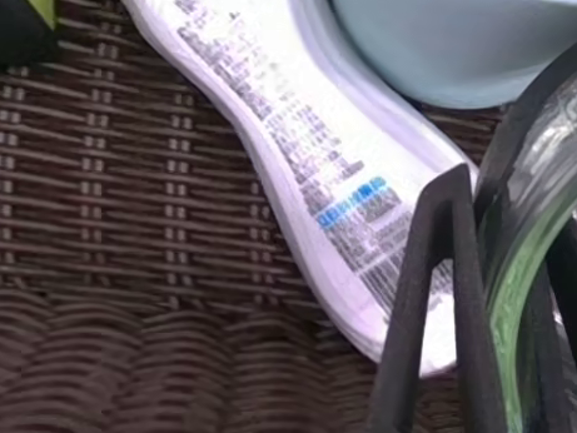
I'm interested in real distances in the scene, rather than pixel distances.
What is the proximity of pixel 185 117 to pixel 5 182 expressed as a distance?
0.157 ft

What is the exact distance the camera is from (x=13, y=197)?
21.9 centimetres

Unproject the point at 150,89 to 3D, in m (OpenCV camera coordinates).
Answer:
(-0.035, -0.034, 0.221)

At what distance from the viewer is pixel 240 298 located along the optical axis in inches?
8.73

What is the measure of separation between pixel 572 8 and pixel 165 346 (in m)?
0.13

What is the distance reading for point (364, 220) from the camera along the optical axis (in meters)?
0.17

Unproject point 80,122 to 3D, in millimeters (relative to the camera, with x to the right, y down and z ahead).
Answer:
(-53, -25, 221)

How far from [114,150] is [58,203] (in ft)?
0.07

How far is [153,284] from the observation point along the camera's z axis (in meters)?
0.22

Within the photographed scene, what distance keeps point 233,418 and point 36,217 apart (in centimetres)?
8.4

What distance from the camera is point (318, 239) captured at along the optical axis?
0.18 m

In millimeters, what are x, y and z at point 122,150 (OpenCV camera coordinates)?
(-42, -17, 221)

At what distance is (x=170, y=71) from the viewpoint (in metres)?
0.22

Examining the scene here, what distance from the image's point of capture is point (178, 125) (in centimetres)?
22.2

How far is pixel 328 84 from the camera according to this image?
172 mm

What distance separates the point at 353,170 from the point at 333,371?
0.06 m

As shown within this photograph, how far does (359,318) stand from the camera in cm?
18.2
